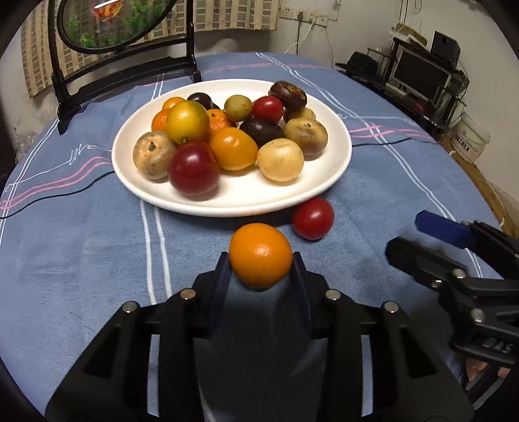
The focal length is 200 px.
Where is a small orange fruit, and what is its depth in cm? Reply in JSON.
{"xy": [260, 252], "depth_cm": 10.3}
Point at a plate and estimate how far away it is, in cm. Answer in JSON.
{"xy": [242, 194], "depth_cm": 16.3}
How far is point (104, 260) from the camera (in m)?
0.118
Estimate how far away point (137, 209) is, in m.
0.145
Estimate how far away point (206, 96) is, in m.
0.186
